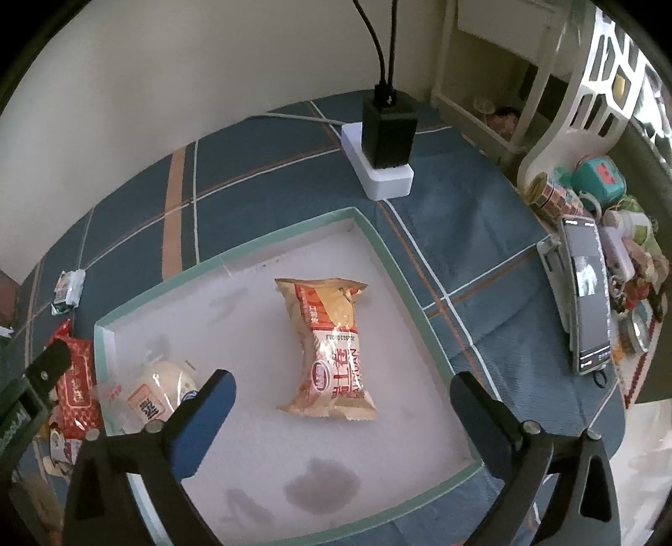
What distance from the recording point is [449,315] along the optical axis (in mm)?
197

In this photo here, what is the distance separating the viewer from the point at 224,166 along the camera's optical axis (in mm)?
277

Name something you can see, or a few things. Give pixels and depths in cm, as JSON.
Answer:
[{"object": "pale bun", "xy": [155, 390], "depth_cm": 13.3}, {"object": "orange snack pack", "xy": [331, 349], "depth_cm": 14.7}, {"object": "stand", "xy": [556, 283], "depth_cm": 20.4}, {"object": "black charger", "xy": [384, 147], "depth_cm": 19.9}]

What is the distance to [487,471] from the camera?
14.5 cm

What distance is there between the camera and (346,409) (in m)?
0.150

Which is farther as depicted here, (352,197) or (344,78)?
(344,78)

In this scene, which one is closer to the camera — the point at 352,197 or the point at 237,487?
the point at 237,487

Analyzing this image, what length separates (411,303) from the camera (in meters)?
0.179

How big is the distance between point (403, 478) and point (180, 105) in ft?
1.677

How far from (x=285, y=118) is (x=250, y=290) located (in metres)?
0.284

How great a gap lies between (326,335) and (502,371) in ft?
0.490

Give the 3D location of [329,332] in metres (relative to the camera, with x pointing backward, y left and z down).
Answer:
(-0.151, 0.006, 0.022)

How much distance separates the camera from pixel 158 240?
0.236 metres

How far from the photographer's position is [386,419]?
0.551 feet

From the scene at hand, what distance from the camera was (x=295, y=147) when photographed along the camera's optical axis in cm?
28.3

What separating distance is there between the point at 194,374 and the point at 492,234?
30.7cm

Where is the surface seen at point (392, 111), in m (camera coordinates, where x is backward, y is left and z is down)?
(-0.170, -0.043, -0.151)
